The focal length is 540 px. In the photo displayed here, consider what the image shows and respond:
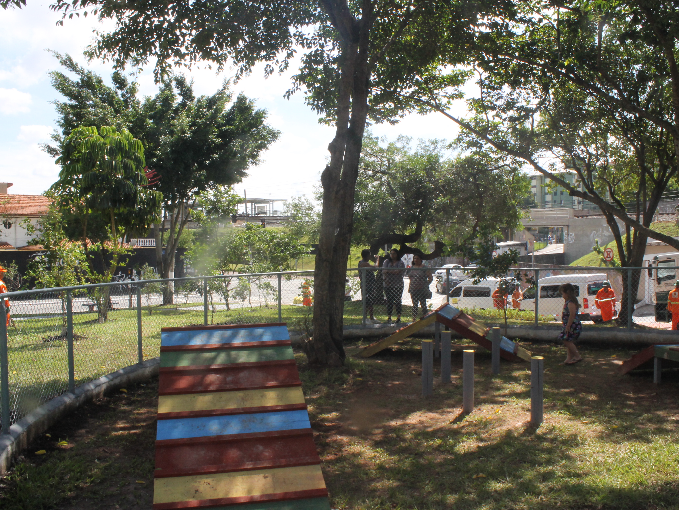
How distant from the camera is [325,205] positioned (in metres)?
8.43

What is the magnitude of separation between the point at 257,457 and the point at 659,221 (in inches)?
1616

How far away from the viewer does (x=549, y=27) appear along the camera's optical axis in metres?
13.3

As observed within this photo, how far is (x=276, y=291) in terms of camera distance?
33.9ft

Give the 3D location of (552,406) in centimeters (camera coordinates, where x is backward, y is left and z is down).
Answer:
(-684, -273, 193)

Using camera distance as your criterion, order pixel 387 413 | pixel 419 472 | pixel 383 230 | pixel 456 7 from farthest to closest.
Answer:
pixel 383 230 > pixel 456 7 > pixel 387 413 > pixel 419 472

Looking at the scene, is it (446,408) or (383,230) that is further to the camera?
(383,230)

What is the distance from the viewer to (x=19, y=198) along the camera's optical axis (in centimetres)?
3899

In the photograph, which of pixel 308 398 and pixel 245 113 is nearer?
pixel 308 398

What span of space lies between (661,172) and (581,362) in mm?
8895

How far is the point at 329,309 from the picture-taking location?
27.9 ft

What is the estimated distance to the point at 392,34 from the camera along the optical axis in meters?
10.9

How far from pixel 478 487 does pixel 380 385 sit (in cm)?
348

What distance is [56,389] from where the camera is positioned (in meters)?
6.19

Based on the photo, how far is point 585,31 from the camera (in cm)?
1260

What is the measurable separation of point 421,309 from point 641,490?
7.89 meters

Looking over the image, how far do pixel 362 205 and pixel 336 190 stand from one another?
1369 centimetres

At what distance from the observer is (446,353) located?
809cm

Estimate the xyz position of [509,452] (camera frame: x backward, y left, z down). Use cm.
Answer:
(-528, -168, 194)

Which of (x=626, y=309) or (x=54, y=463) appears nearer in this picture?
(x=54, y=463)

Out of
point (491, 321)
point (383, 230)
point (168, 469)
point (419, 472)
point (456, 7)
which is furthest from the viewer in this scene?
point (383, 230)

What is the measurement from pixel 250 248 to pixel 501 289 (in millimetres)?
9216

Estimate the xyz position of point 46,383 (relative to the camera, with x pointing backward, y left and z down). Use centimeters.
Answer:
(-593, 320, 140)
